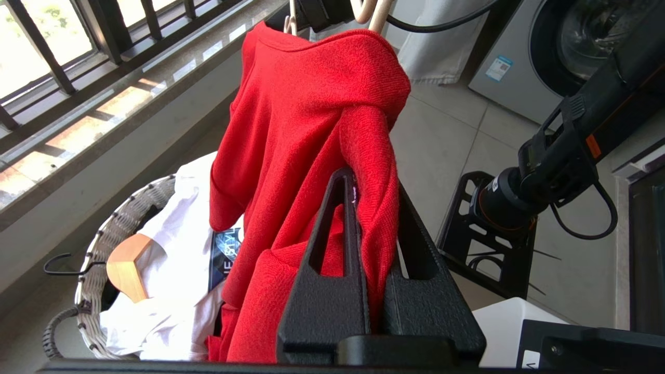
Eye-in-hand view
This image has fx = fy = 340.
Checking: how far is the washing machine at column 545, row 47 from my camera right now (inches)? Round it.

The depth is 51in.

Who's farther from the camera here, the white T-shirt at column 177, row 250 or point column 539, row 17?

That's point column 539, row 17.

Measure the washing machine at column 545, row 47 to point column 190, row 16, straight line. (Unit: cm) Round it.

The distance is about 126cm.

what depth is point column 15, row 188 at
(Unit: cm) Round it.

Depth: 68cm.

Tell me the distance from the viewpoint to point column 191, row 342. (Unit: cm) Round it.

Point column 191, row 342 sits about 54cm away.

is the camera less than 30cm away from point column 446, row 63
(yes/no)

no

